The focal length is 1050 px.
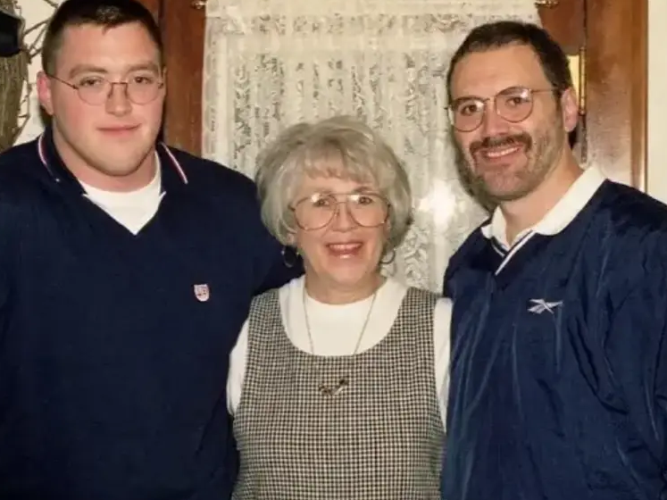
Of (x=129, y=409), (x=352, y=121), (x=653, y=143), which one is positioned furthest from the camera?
(x=653, y=143)

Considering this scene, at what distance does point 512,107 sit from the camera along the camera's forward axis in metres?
1.77

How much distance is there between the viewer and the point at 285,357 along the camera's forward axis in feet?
6.37

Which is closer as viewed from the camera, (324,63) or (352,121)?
(352,121)

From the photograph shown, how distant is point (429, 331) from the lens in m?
1.94

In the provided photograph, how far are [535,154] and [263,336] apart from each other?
604 millimetres

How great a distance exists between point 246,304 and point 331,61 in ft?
2.55

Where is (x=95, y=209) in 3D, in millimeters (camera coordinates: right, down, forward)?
(-410, -70, 1789)

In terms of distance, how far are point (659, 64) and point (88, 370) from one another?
1524mm

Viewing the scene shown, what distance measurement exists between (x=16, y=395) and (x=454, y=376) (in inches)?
29.7

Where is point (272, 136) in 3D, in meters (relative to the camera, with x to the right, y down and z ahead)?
(-0.15, -0.27, 2.52)

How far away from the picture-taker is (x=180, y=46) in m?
2.58

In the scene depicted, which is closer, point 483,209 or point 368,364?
point 368,364

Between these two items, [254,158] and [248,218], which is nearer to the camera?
[248,218]

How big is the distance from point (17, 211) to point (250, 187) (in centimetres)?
49

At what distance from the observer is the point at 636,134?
2478 millimetres

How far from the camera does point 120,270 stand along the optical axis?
1.77 meters

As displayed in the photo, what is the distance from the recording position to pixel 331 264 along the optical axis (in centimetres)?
192

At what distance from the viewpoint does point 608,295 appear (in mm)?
1662

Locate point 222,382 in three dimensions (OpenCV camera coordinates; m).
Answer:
(-0.20, 0.24, 1.91)

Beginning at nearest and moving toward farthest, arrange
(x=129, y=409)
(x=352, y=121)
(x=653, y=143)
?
(x=129, y=409)
(x=352, y=121)
(x=653, y=143)

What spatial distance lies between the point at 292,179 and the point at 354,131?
0.52ft

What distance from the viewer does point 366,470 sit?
186 centimetres
